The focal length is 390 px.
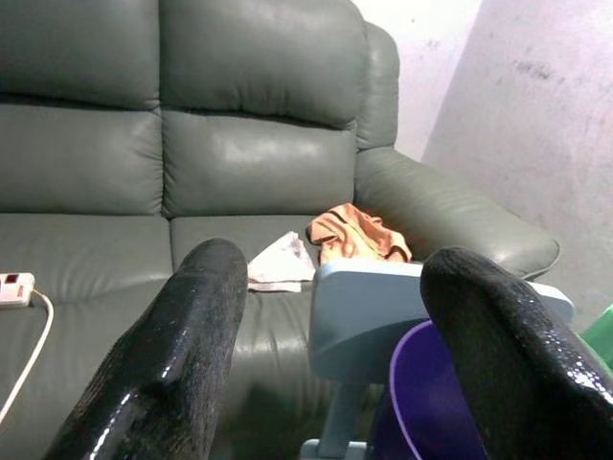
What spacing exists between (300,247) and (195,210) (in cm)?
27.8

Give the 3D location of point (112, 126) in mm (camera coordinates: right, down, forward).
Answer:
(-455, -239, 883)

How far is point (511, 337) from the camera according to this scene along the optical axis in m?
0.065

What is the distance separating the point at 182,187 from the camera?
926 mm

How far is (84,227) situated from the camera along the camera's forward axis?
2.707 feet

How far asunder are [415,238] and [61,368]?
2.419 ft

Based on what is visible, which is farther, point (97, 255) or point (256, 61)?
point (256, 61)

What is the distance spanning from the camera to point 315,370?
1.774 ft

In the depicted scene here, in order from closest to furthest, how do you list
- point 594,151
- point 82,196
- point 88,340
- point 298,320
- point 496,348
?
point 496,348, point 88,340, point 298,320, point 82,196, point 594,151

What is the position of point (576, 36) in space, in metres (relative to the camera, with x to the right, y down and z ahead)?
(0.756, -0.551, 1.095)

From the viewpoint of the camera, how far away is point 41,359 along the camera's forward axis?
52.0 cm

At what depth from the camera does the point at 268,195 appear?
0.988m

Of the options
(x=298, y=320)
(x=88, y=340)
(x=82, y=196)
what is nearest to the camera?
(x=88, y=340)

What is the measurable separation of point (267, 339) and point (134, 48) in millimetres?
707

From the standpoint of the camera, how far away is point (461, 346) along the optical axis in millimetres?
84

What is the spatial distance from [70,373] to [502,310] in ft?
1.968

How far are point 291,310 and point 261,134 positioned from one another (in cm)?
50.1

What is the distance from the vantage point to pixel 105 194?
869 millimetres

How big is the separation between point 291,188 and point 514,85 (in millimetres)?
852

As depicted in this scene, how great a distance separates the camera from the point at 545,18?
117.9 centimetres

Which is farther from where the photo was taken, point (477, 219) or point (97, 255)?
point (477, 219)

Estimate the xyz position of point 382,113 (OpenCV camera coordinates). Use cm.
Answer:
(21.8, -35.2, 116.9)

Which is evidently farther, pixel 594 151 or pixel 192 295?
pixel 594 151
